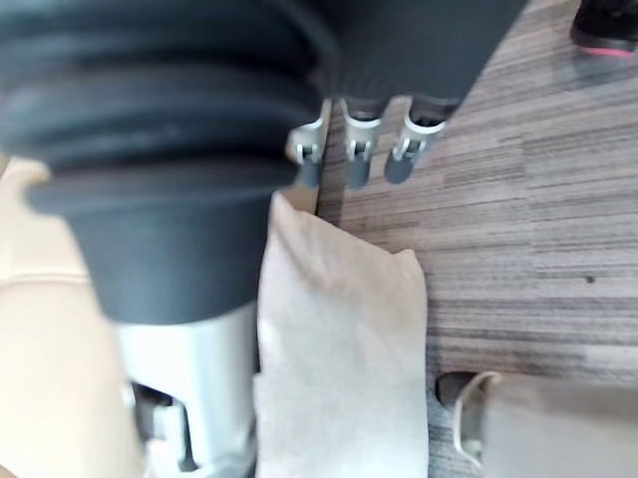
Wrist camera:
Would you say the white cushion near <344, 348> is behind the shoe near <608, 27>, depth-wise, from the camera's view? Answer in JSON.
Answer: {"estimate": false}
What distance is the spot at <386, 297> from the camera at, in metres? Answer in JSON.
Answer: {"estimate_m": 0.421}
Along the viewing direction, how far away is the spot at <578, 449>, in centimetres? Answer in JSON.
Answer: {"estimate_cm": 18.6}
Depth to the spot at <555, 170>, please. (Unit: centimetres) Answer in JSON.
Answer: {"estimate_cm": 47.8}
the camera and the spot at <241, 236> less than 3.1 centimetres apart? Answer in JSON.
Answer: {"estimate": false}
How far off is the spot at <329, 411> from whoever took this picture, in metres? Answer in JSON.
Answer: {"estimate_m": 0.277}
